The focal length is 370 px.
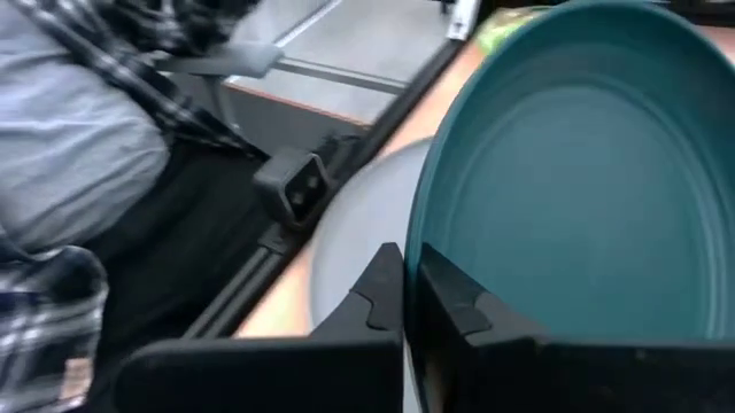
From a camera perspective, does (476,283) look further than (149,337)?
No

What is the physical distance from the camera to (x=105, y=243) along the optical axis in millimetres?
465

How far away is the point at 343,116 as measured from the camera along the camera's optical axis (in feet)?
5.877

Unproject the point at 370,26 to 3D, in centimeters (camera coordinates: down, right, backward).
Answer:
(-117.1, 2.0, -242.6)

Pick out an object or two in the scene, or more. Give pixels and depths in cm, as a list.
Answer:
- grey plate (349, 248): 25.1 cm

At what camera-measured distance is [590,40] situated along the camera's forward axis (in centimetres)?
13.6

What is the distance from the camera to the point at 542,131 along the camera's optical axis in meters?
0.137

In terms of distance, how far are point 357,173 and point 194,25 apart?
1.300 ft

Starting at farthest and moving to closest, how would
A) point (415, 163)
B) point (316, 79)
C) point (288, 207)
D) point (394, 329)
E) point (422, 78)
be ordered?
point (316, 79) → point (422, 78) → point (415, 163) → point (288, 207) → point (394, 329)

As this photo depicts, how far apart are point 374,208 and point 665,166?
0.169m

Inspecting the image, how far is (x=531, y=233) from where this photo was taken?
0.441ft

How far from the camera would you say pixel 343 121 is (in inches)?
67.73

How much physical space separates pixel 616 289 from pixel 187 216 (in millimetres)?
502

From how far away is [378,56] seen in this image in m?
2.142

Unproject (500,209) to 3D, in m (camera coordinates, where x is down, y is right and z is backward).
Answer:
(0.001, 0.046, -0.131)

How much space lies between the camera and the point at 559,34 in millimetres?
129

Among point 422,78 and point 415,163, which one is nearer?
point 415,163

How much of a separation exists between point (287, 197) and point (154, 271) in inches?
12.20
